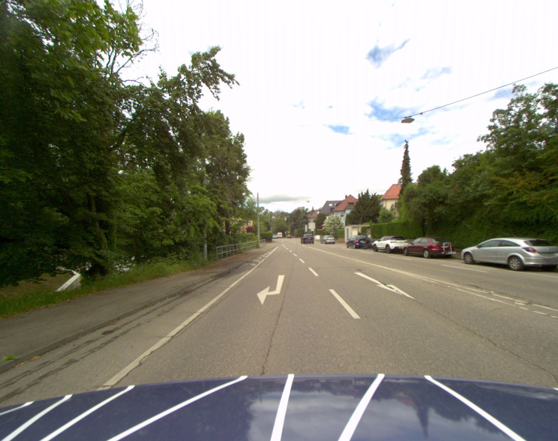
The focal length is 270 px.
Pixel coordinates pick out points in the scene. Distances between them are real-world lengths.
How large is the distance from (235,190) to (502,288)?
15.8 metres

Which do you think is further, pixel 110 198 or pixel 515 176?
pixel 515 176

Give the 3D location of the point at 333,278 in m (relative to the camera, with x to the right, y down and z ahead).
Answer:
(2.12, 2.28, 10.13)

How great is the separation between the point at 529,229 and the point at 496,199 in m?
2.32

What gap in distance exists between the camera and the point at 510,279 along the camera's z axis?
9166 mm

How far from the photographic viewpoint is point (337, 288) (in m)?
8.24

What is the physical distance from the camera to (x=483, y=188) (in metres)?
15.2

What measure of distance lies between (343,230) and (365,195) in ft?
29.9

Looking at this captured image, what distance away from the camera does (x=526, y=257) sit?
33.9 feet

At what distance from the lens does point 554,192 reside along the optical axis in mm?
12027

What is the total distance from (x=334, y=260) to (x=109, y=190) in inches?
526

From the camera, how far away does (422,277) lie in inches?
385

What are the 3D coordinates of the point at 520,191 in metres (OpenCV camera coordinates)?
(12.65, -1.48, 13.47)

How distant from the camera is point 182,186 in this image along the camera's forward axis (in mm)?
7744

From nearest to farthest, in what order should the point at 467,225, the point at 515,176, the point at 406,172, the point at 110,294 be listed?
the point at 110,294 < the point at 515,176 < the point at 467,225 < the point at 406,172

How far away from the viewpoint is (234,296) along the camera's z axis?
796 centimetres

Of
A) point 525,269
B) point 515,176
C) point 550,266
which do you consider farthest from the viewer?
point 515,176

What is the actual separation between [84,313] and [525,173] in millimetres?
19601

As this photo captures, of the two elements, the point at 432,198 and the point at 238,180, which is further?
the point at 238,180

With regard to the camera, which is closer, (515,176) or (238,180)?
(515,176)

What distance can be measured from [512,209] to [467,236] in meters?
4.49

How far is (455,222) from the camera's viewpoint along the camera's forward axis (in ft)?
61.9

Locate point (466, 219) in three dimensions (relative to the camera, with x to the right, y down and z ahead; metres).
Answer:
(13.32, -0.07, 18.35)
